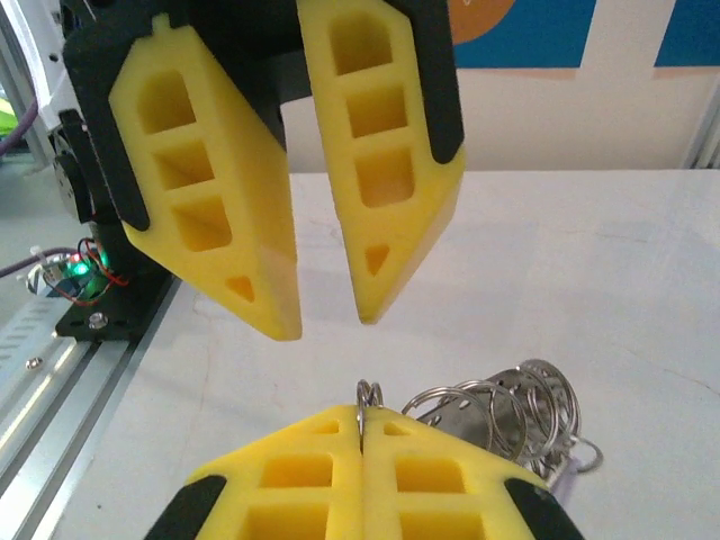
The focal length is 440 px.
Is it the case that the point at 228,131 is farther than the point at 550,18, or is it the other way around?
the point at 550,18

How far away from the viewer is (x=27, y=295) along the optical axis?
15.91 inches

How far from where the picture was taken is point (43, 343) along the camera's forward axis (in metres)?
0.350

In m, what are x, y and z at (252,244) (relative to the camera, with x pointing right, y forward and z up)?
(-0.021, 0.087, 0.005)

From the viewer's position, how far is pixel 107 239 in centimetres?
37.8

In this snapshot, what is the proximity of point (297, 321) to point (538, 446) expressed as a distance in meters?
0.201

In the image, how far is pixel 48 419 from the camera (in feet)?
0.958

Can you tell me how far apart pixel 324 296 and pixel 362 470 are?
1.085 feet

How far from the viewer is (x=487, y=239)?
1.568ft

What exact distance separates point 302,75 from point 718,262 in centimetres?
49.0

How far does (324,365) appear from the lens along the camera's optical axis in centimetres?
32.7

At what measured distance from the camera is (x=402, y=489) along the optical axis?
71mm

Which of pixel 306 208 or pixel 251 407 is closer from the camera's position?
pixel 251 407

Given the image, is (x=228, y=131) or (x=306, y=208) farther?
(x=306, y=208)

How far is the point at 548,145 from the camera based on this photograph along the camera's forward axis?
690mm

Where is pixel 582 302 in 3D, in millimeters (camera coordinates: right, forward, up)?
(198, 387, -28)

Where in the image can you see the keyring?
[495,411]

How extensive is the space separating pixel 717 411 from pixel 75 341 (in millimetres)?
470
